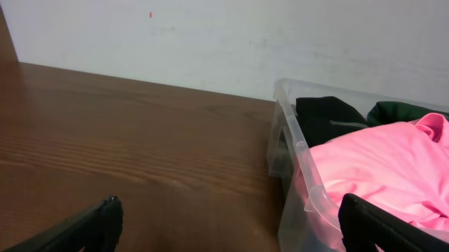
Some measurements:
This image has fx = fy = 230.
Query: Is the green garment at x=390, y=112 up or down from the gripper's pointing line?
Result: down
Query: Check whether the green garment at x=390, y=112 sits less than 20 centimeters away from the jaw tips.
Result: no
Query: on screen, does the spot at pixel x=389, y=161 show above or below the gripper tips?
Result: above
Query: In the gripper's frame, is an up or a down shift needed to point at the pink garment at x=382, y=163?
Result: down
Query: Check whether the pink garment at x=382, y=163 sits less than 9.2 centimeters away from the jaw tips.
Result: no
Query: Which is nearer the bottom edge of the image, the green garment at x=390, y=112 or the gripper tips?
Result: the gripper tips
